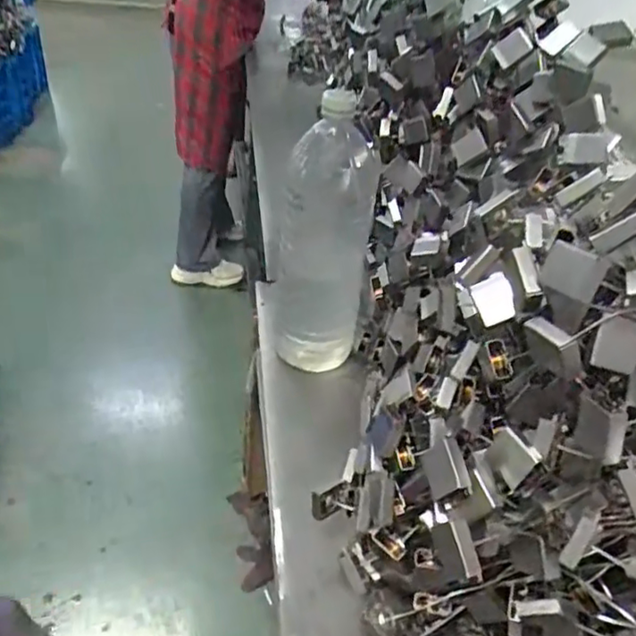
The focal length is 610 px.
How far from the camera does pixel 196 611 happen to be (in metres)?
1.234

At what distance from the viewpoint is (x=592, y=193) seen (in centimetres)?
39.6

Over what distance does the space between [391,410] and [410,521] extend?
8.4 cm

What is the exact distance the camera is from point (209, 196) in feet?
8.488

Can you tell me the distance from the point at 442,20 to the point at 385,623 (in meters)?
0.617

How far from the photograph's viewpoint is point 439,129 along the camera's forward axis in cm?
68.9

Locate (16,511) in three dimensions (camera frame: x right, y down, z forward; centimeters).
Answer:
(-66.8, 42.9, 135.0)

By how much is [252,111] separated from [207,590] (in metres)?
1.602

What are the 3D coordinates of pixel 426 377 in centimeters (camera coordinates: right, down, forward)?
(9.0, 4.9, 50.6)

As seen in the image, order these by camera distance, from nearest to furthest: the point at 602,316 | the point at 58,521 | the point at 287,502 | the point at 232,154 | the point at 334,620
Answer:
the point at 602,316, the point at 334,620, the point at 287,502, the point at 58,521, the point at 232,154

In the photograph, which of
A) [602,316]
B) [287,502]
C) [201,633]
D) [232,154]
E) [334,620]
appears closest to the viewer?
[602,316]

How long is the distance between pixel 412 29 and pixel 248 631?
110.8 cm

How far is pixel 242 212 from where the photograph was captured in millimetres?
2690

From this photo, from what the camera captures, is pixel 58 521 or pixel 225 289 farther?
pixel 225 289

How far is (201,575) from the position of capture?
127.9 centimetres

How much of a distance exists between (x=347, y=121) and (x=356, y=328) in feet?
0.790

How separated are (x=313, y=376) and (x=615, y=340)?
428 mm

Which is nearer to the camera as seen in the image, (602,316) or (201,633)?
(602,316)

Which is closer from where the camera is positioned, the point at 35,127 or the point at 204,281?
the point at 204,281

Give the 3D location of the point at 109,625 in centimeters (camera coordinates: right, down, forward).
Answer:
(-41.6, 61.3, 121.4)

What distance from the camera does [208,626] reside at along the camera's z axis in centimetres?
121.8

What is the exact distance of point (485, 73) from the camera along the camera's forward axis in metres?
0.612

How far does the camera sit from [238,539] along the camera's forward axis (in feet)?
4.395
